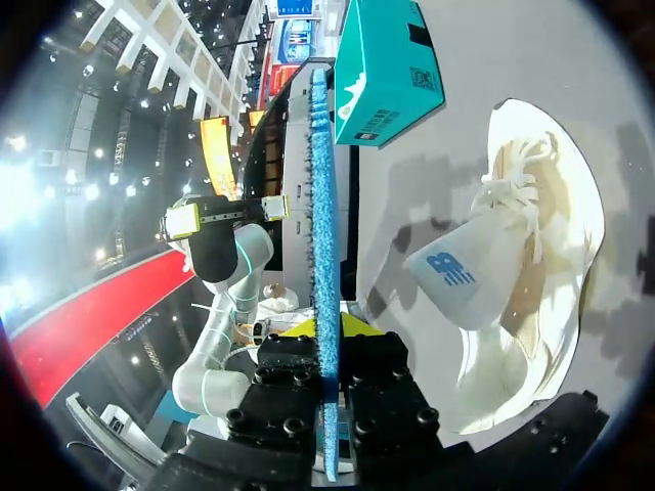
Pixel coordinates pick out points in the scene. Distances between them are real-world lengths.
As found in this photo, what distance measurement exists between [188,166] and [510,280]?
6217 mm

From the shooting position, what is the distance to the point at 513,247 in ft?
0.30

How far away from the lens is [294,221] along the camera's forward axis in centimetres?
258.9

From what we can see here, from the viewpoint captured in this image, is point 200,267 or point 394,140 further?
point 394,140

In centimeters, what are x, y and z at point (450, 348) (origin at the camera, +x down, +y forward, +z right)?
(18.3, 27.8, 19.2)

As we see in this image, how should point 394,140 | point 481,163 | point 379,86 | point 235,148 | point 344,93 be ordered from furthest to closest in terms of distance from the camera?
point 235,148 → point 344,93 → point 394,140 → point 379,86 → point 481,163

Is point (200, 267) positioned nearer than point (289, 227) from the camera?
Yes

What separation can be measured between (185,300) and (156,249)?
1657mm

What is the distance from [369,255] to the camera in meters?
0.77

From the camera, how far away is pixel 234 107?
5621 millimetres

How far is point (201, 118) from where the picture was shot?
4.62 meters

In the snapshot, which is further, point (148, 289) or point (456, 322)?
point (148, 289)

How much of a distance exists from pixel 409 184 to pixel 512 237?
37.5 centimetres

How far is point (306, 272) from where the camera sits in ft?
8.75

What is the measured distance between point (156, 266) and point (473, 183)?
524.3 cm

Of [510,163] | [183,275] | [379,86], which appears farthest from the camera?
[183,275]

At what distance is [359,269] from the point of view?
925 millimetres

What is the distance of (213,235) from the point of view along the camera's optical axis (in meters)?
0.24

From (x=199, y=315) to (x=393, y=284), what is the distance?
632.5 cm

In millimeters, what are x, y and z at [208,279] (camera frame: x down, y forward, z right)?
(56, 238, -156)

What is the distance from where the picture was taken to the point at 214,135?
486.1 cm

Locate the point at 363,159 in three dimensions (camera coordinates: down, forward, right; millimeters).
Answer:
(-302, 816, 126)

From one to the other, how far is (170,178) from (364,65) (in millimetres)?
5590
